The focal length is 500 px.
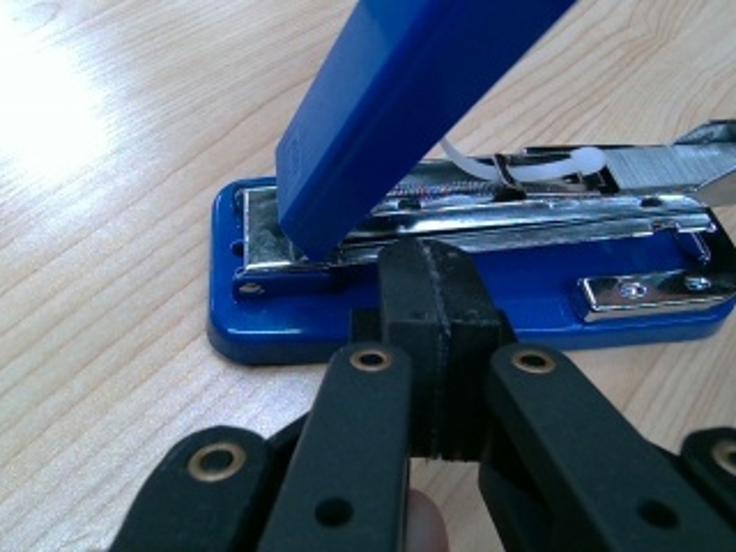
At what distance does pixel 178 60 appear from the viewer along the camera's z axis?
0.17 meters

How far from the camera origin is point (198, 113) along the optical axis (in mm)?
160

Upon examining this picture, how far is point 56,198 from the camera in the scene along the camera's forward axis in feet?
0.44

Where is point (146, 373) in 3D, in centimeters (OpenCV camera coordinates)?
(-4.9, 2.2, 11.1)

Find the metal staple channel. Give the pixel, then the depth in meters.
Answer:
(576, 189), 0.115 meters

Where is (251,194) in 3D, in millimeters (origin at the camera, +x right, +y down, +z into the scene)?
(-28, -19, 119)

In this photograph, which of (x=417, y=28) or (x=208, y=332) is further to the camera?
(x=208, y=332)

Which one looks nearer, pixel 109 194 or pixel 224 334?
pixel 224 334

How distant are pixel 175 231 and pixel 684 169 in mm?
127

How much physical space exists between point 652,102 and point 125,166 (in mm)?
186

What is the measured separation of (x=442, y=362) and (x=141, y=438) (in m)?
0.07

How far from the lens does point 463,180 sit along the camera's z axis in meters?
0.11

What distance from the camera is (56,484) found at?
0.10 meters

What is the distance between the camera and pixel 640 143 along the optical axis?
6.82 inches

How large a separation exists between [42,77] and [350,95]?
0.447 feet

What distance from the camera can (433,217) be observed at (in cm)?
11.1

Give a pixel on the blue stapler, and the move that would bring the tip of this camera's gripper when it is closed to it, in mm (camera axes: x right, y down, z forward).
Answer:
(530, 293), offset (29, -3, 7)

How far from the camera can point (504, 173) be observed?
0.11 meters

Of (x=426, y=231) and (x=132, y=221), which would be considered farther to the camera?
(x=132, y=221)
